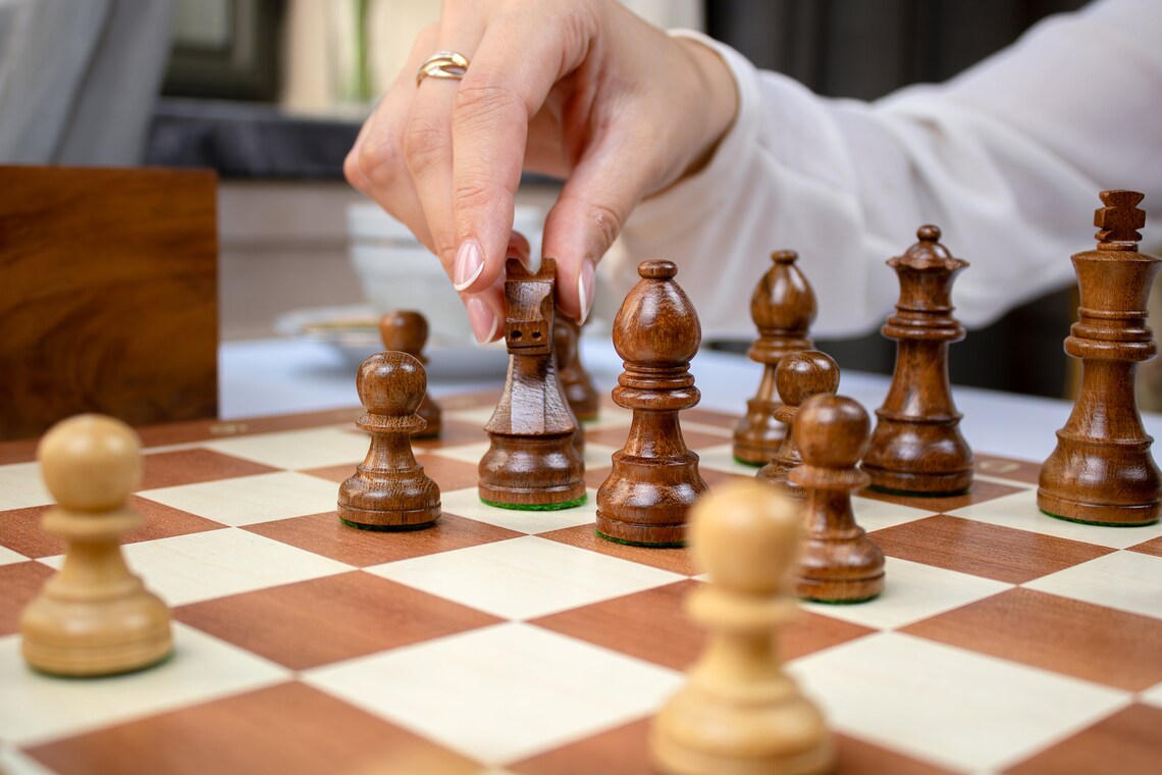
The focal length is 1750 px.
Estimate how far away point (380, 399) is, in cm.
44.6
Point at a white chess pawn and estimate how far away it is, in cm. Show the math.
Location: (94, 559)
Edges: (90, 415), (97, 673)
Span in the image = √((97 − 90)² + (673 − 415)²) = 258 px
Real span ≈ 4.9 cm
Depth = focal length × real span / span in the image = 1750 × 4.9 / 258 = 33.2 cm
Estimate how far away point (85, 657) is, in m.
0.327
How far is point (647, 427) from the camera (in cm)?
44.3
